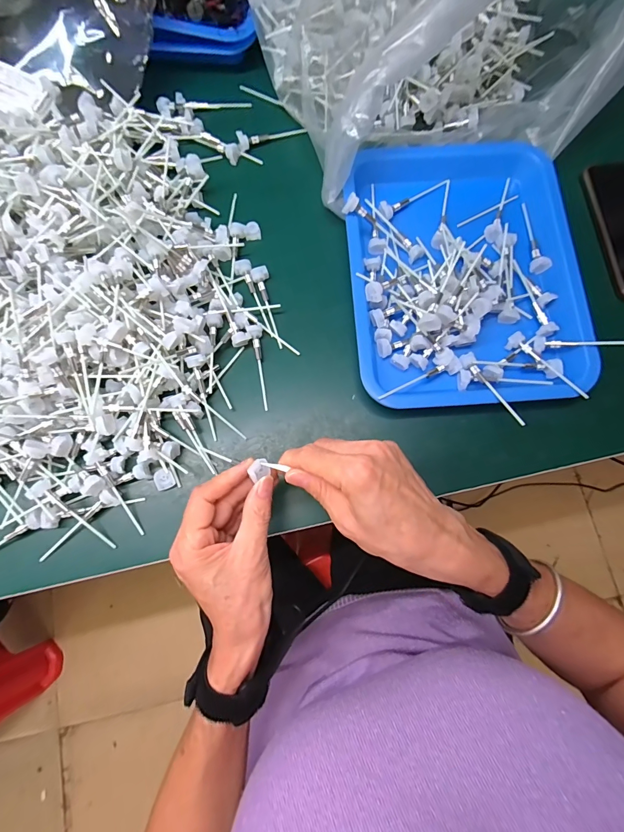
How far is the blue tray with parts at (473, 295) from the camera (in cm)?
37.7
